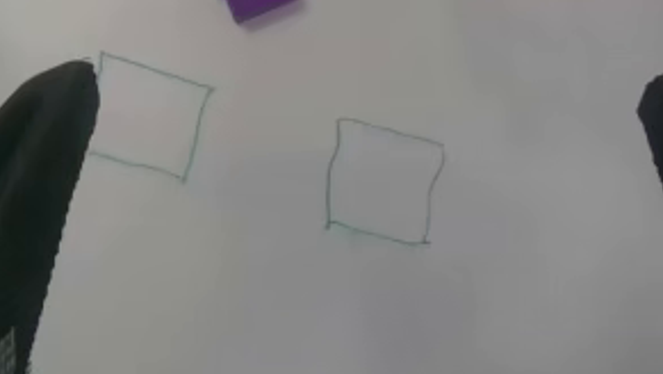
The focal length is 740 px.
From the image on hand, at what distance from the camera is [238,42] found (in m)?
0.329

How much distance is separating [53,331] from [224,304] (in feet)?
0.250

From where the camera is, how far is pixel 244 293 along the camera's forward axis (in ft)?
1.097

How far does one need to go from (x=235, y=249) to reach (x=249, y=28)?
0.099 meters

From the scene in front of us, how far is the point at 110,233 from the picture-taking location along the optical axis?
0.329 metres

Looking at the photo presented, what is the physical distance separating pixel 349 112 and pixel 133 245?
113mm

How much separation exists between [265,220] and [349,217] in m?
0.038

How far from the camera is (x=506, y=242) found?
342 millimetres

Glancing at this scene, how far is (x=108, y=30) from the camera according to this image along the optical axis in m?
0.325

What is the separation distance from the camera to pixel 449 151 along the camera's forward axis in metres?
0.338

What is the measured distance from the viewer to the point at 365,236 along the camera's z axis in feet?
1.106

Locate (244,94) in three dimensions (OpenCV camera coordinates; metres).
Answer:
(-0.039, -0.042, 0.331)

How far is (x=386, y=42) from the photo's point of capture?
1.096 feet

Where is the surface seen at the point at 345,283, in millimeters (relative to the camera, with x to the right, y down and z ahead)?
(6, 43, 337)

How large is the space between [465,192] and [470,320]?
5.8 centimetres

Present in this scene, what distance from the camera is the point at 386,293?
1.112 ft

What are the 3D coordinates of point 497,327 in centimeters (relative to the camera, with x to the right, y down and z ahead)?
(7.5, 6.3, 34.3)

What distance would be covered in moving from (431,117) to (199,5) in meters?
0.117
